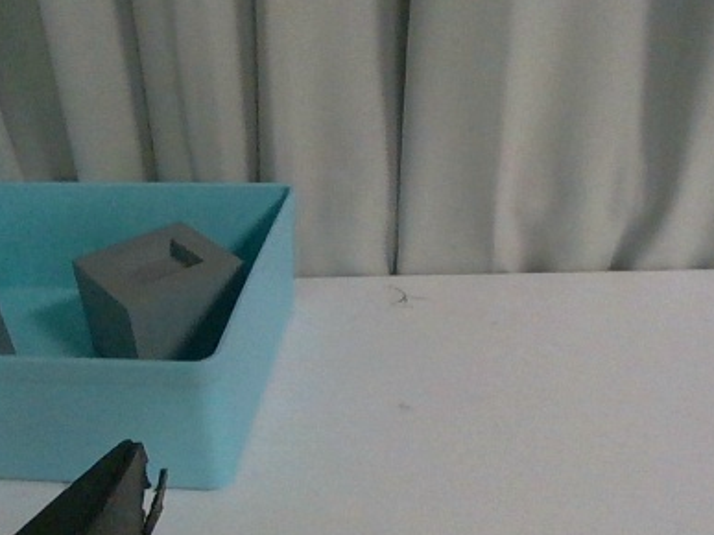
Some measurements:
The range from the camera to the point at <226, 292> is 51.0 cm.
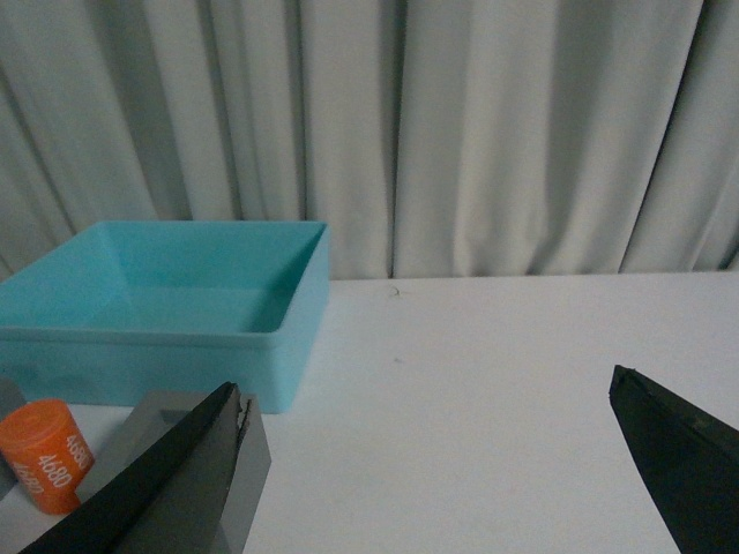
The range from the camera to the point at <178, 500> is 7.3 cm.
